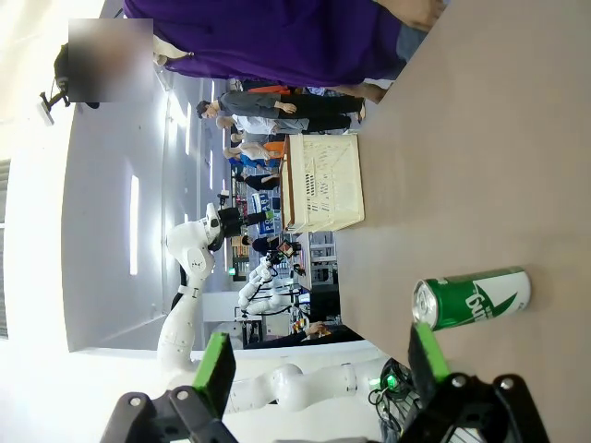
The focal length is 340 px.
Pick the farther one: the green can @ column 472, row 296 or the Shopping basket @ column 322, row 185. Answer: The Shopping basket
In the actual world, point column 24, row 374 is how far from the Shopping basket @ column 322, row 185? I need it in centimeters. Answer: 204.5 centimetres
Give me the range from the camera to point column 40, row 306. I need it in centimeters. Answer: 168.8 centimetres
how far apart point column 501, row 140 and the green can @ column 472, row 296
I need it in centimeters. Answer: 20.2 centimetres
